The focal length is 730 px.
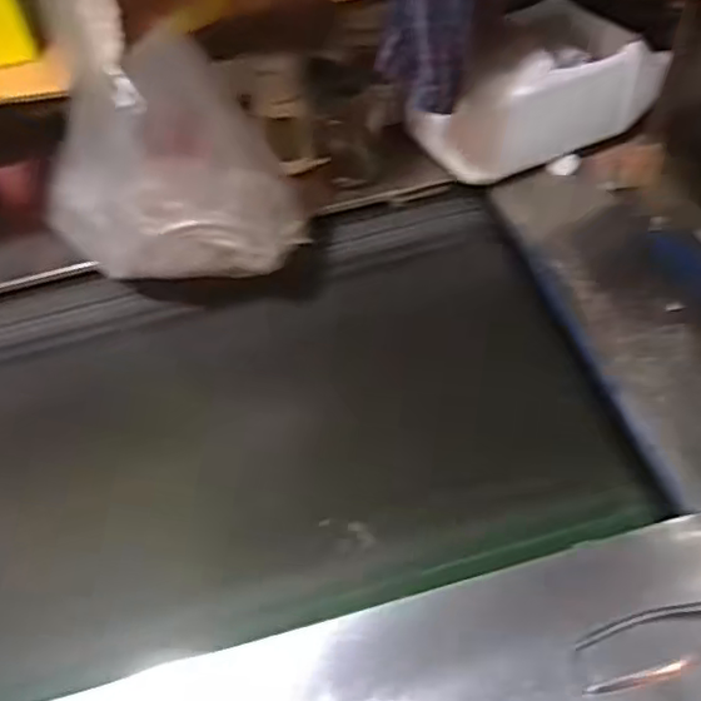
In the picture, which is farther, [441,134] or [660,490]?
[441,134]

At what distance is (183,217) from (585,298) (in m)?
0.414

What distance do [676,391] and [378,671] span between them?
0.384 meters

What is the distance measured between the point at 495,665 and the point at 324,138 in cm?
59.2

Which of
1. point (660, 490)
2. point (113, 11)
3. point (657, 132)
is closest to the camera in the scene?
point (113, 11)

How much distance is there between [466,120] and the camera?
33.52 inches

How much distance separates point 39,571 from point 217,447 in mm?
225

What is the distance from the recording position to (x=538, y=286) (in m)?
0.813

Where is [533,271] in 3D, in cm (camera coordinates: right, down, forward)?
(20.5, -8.8, 82.2)

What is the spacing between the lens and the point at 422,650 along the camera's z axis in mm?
561

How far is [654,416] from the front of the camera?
0.680 m

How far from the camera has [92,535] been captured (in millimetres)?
791

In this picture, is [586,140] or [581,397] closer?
[581,397]

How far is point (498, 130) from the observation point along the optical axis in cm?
83.3

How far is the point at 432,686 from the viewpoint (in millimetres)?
546

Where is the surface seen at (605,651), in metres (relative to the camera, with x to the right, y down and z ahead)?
(0.192, 0.227, 0.539)

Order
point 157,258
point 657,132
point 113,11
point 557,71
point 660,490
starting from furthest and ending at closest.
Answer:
point 657,132 > point 557,71 > point 157,258 > point 660,490 > point 113,11

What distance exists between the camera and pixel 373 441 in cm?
85.9

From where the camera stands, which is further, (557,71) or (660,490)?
(557,71)

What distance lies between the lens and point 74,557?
77.7cm

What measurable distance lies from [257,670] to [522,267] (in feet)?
1.681

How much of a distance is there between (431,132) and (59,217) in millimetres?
438

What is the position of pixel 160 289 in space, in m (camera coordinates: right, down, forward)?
(-0.220, -0.070, 0.858)
